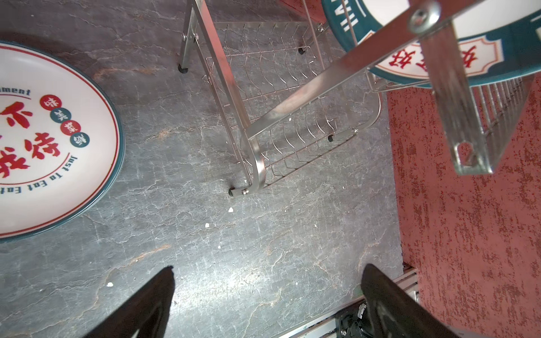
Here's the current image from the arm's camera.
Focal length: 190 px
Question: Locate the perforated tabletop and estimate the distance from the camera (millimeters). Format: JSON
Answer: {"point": null, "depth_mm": null}

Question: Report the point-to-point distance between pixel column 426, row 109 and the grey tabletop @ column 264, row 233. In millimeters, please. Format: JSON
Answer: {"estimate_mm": 693}

